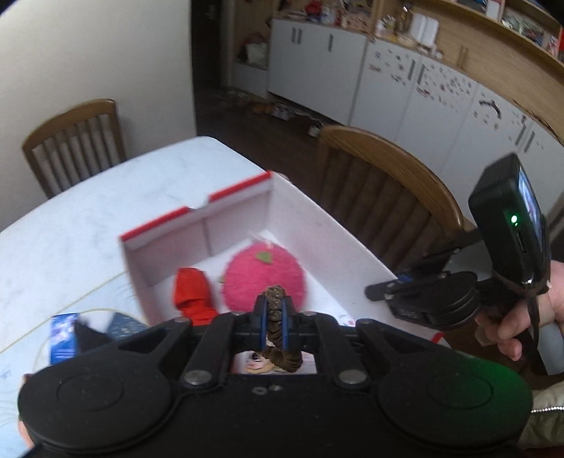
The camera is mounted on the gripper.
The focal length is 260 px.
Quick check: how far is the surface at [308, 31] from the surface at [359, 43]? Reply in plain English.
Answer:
Around 0.49 meters, point to point.
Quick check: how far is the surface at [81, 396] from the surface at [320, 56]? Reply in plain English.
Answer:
Around 2.24 meters, point to point.
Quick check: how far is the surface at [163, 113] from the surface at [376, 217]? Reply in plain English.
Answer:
Around 1.07 meters, point to point.
